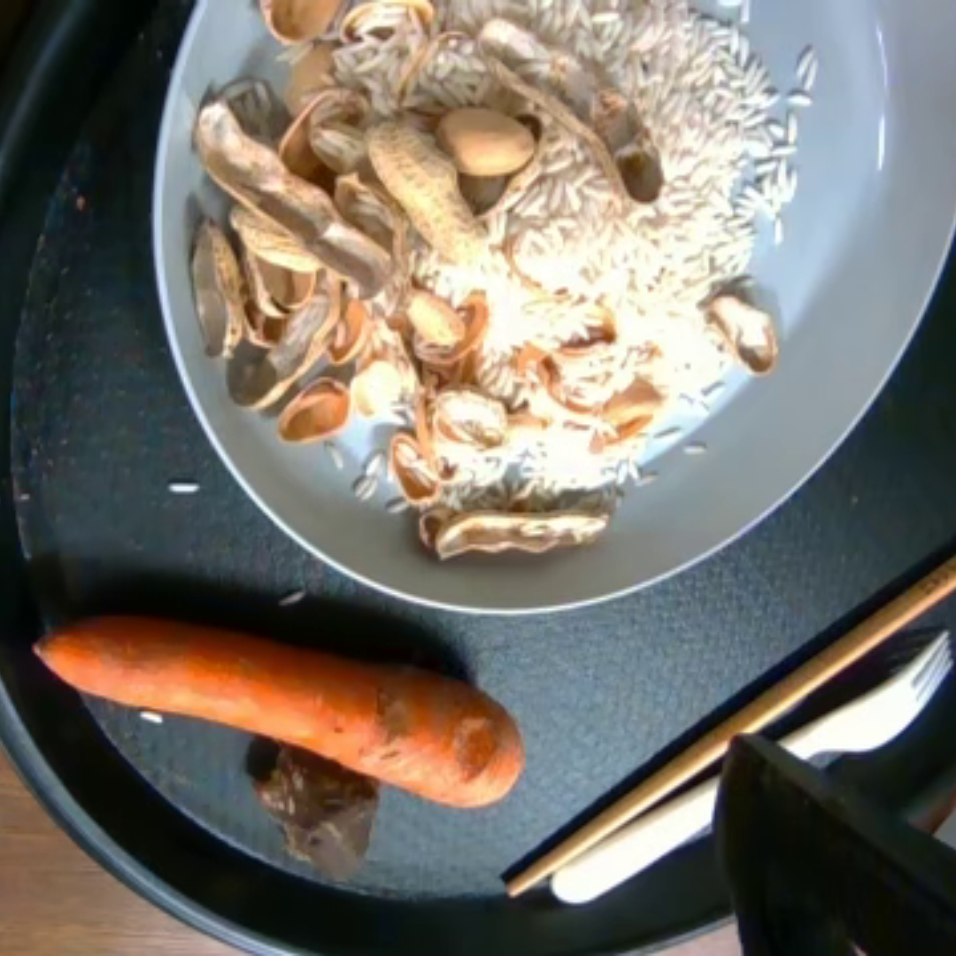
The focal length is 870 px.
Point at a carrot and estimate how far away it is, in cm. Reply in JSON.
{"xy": [399, 720], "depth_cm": 21.9}
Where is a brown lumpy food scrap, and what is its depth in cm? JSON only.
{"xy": [317, 795], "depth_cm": 23.3}
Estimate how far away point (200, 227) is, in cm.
17.1
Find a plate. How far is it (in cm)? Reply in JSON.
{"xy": [848, 277], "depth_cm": 21.5}
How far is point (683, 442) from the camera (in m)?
0.234
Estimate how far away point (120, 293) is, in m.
0.183
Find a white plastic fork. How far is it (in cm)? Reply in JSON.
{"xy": [877, 715], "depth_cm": 29.0}
